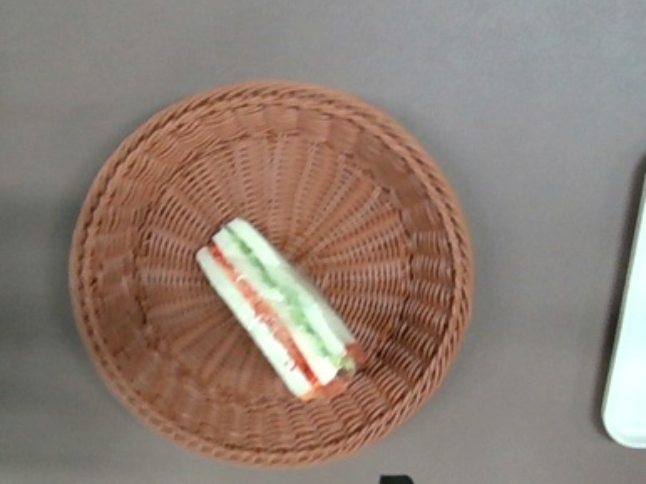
[request] Is the sandwich at pixel x=276, y=305 inside 12 centimeters of the manipulator's finger tips?
[reply] nope
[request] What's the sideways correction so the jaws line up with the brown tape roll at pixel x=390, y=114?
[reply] not found
[request] Relative to the hand, does the basket at pixel x=134, y=347 fall on the left or right?
[reply] left
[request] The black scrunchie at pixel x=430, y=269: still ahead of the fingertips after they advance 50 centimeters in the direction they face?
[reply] not in frame
